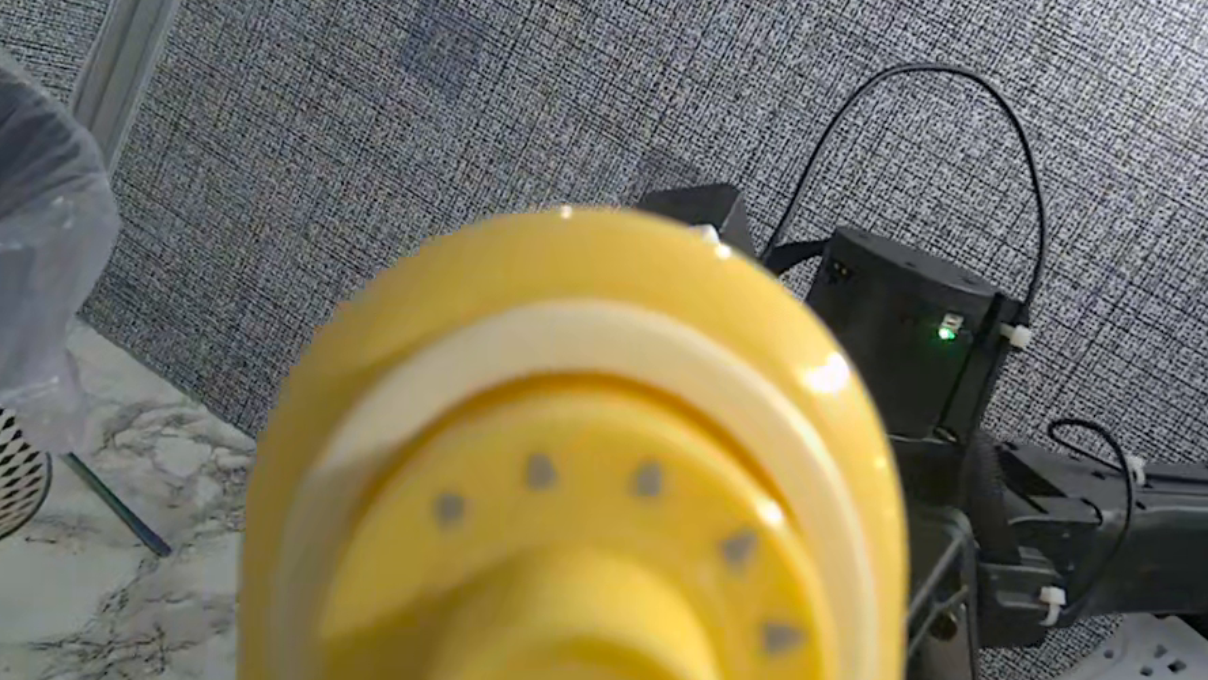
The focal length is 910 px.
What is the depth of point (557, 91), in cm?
73.8
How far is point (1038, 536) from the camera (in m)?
0.34
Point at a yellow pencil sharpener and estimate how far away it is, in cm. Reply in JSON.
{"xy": [574, 622], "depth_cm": 5.4}
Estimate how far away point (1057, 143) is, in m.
0.65
